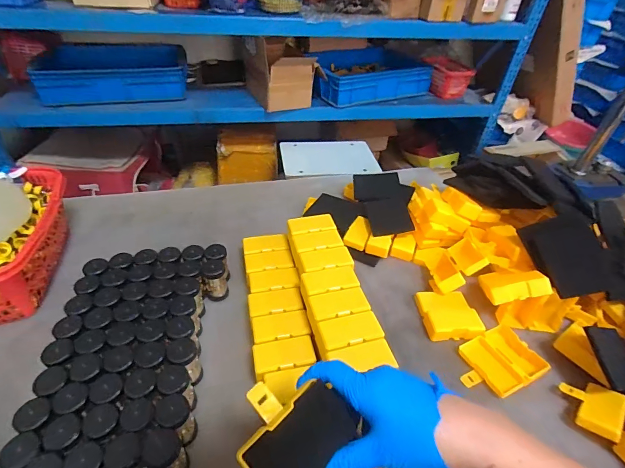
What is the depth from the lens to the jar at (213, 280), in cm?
56.1
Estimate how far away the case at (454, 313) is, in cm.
55.5
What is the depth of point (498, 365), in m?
0.48
